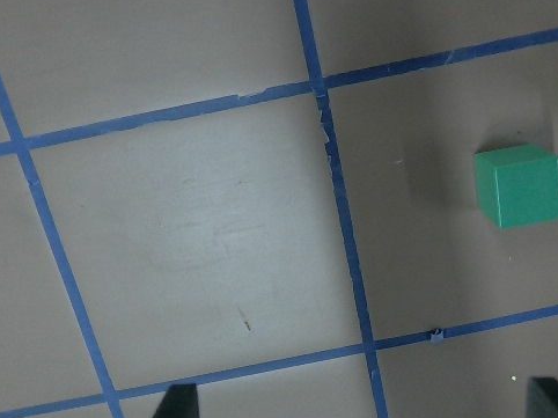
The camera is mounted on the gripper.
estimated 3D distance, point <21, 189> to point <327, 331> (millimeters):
283
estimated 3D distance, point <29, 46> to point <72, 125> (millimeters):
64
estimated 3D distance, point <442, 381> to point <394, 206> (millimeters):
181
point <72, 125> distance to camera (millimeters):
430
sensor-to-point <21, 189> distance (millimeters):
448
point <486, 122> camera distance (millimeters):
417
